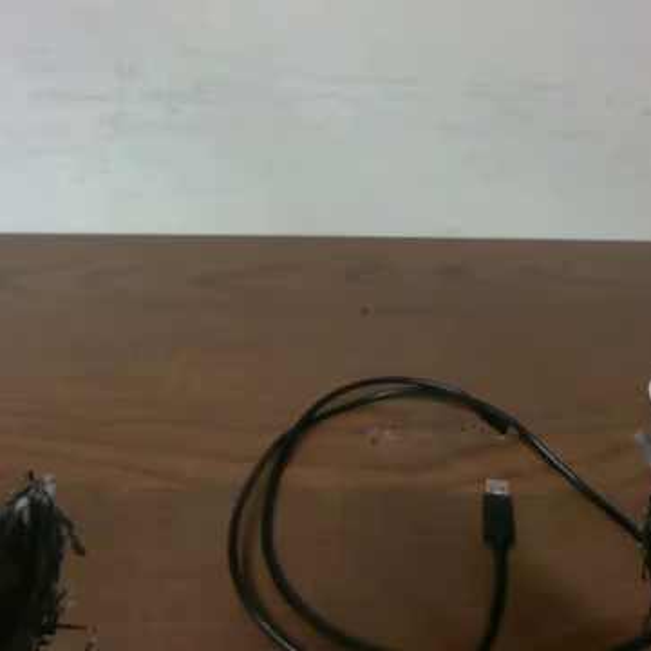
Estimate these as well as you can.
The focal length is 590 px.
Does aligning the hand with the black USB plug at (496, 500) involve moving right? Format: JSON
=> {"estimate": true}
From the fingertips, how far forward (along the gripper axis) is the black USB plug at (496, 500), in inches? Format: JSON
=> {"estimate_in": 6.7}
